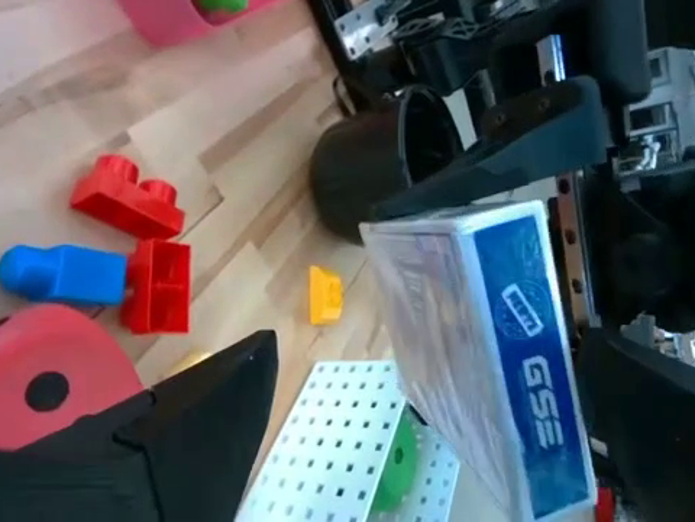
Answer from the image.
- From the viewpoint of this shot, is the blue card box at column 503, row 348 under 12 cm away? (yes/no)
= yes
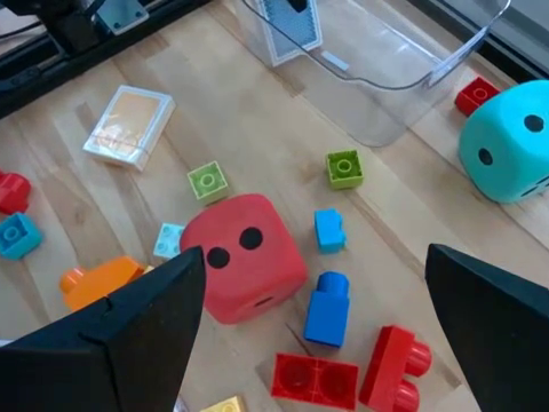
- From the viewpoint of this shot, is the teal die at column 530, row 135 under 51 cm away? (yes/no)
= yes
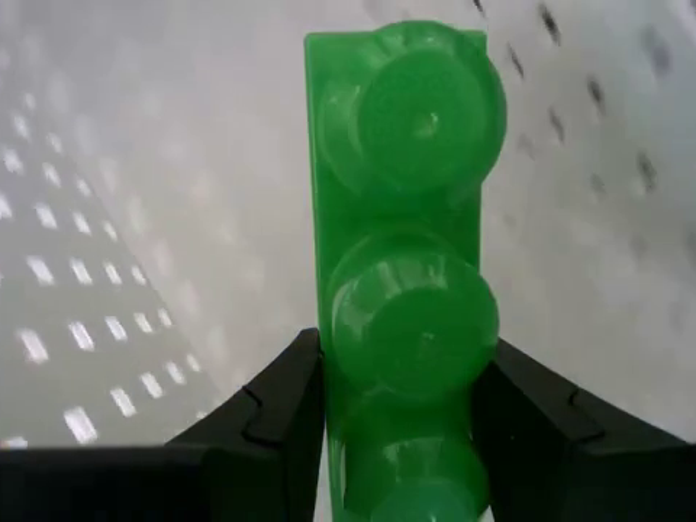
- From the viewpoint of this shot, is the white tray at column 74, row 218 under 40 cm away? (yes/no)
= yes
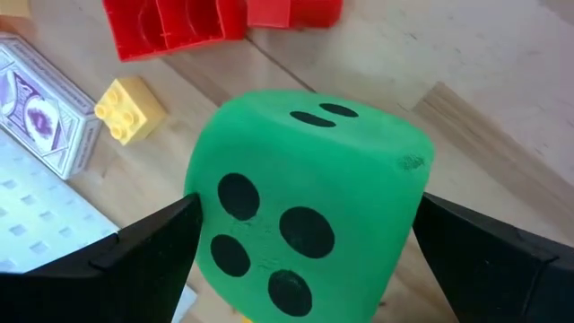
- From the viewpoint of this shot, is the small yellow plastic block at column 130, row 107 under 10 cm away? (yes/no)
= no
